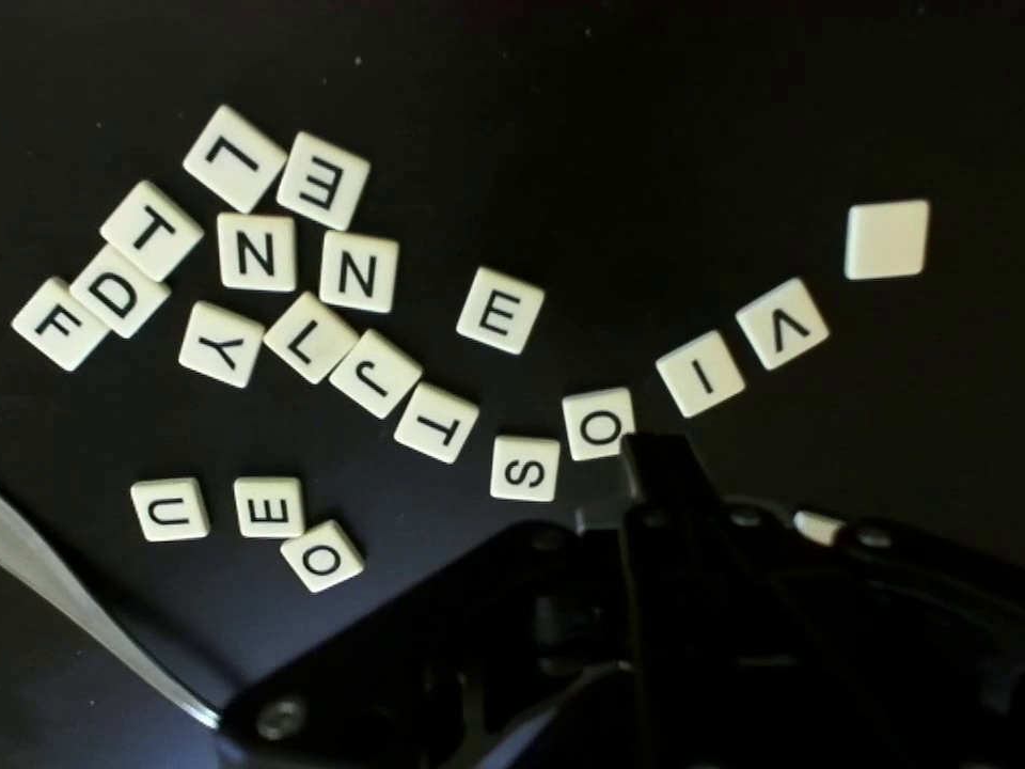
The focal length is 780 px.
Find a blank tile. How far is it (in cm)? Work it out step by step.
Pixel: (886, 240)
Edge pixels: (846, 242), (927, 237)
Apparent size = sqrt((927 - 846)^2 + (242 - 237)^2) = 81 px
Physical size: about 2.1 cm
Distance = focal length * physical size / apparent size = 780 * 2.1 / 81 = 20.2 cm
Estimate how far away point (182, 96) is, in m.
0.188
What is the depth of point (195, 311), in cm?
20.7
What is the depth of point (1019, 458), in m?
0.228
